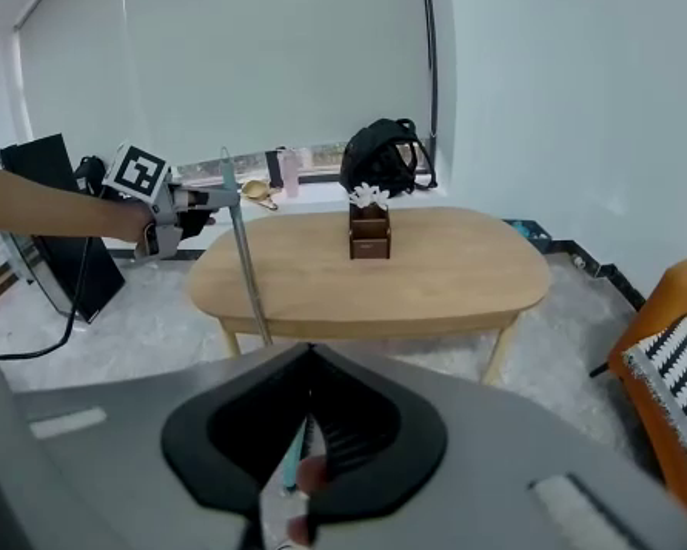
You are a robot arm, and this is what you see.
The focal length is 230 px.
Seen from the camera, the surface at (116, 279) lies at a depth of 115.1 cm.
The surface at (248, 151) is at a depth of 113.2 cm.
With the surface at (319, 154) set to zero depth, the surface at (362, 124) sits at -26.1 cm.
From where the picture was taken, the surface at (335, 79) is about 89.8 cm away.
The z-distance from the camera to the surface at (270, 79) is 87.9 cm.
